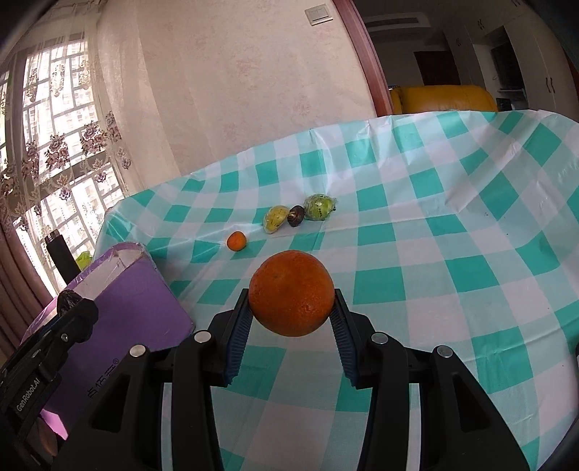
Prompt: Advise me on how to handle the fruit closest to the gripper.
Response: Grip it gently around its middle so that it doesn't get bruised or slip away.

Prompt: How far from the camera would you say the orange near (x=291, y=292) is? Roughly is fine.
Response: 0.10 metres

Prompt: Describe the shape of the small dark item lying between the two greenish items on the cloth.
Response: Rounded, roughly egg-shaped

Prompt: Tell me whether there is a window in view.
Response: Yes, there is a window with a patterned curtain on the left.

